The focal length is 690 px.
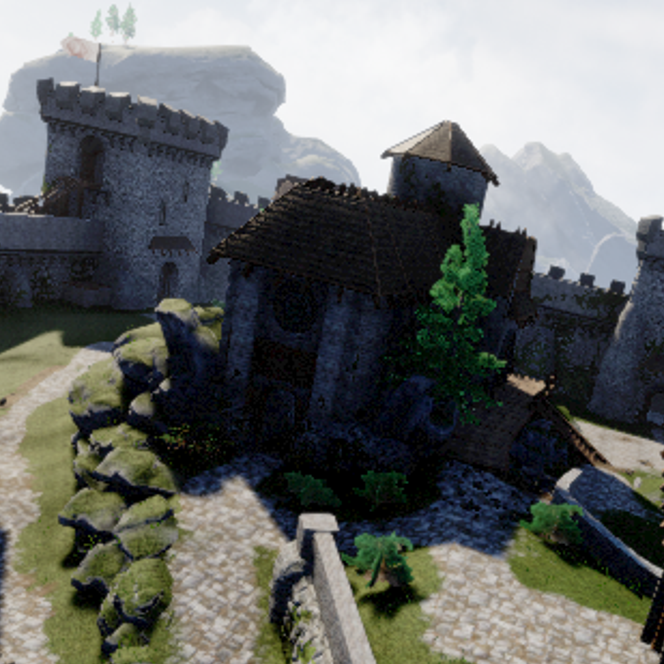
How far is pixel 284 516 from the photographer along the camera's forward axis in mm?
23716

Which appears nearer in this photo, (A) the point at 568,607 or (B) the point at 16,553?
(A) the point at 568,607

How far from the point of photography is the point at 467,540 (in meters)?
20.1

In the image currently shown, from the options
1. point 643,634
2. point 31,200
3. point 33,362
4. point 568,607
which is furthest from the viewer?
point 31,200

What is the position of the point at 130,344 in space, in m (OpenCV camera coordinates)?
(-8.90, 0.78, 33.07)

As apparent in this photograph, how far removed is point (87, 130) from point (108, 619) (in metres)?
52.4

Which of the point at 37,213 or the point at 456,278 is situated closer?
the point at 456,278

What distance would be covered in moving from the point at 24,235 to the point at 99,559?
136ft

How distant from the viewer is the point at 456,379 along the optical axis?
27726 millimetres

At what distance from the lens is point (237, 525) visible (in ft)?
76.3

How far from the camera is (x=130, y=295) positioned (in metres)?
63.6

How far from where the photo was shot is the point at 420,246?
31723 mm

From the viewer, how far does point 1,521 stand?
2560 cm

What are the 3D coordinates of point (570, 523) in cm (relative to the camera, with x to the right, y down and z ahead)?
(758, 608, 2047)

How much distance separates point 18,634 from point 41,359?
2935 cm

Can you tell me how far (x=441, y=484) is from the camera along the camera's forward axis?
24.5 meters

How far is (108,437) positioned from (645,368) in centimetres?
4546

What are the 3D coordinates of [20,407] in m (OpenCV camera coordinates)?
(-15.12, 3.97, 36.61)

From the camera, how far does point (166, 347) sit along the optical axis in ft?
101

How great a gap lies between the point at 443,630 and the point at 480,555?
4.12 meters

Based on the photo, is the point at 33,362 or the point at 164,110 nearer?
the point at 33,362

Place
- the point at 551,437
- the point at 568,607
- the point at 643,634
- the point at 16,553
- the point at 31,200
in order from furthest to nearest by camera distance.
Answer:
1. the point at 31,200
2. the point at 551,437
3. the point at 16,553
4. the point at 568,607
5. the point at 643,634

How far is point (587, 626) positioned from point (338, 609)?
21.1 feet
